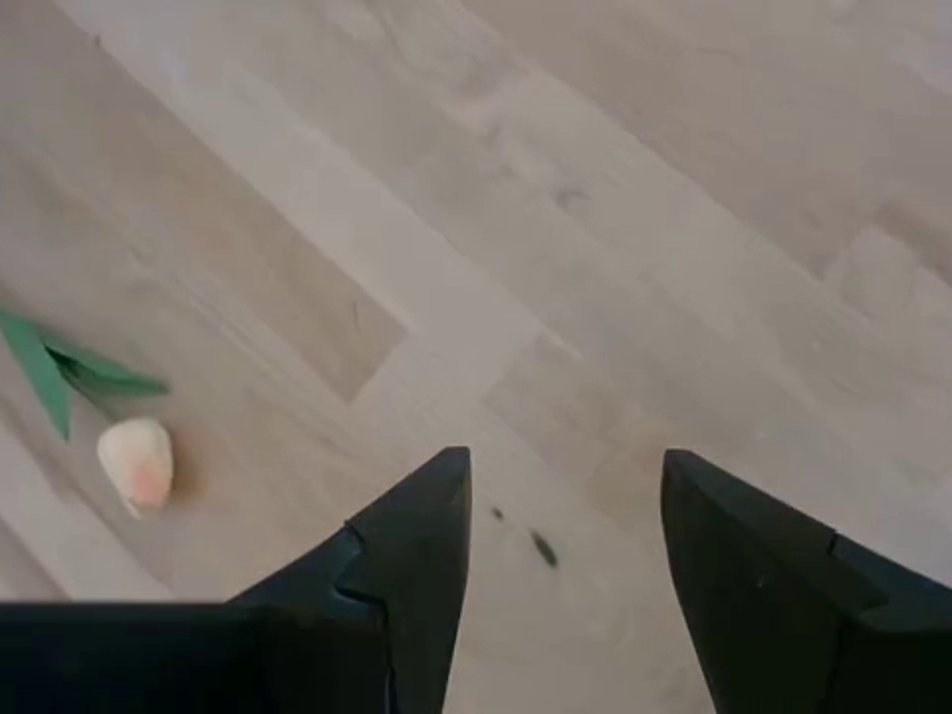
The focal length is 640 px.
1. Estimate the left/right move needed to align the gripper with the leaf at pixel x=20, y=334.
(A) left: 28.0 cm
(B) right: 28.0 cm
(A) left: 28.0 cm
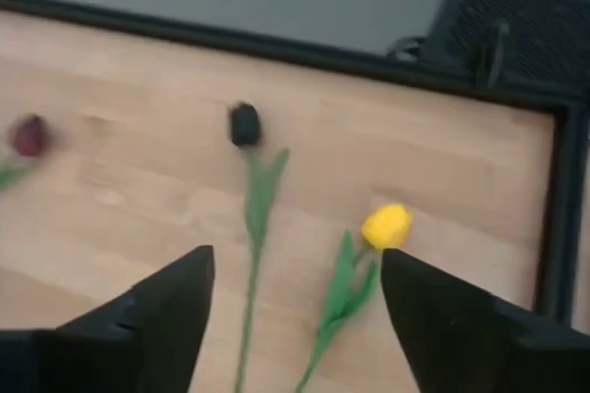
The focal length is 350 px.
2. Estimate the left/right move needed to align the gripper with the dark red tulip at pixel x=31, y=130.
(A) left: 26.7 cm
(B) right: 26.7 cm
(A) left: 26.7 cm
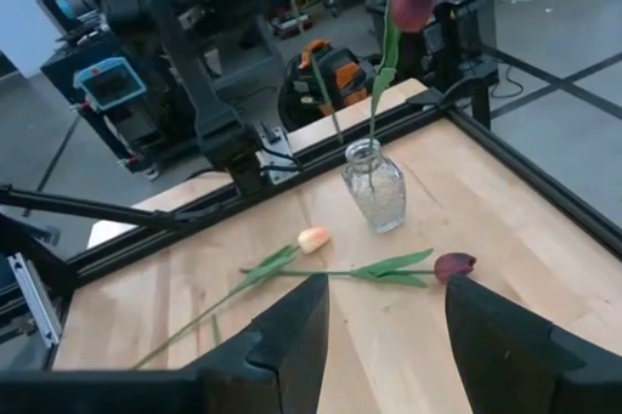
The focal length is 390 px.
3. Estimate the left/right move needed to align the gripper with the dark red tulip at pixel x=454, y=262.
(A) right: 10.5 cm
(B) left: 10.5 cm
(A) right: 10.5 cm
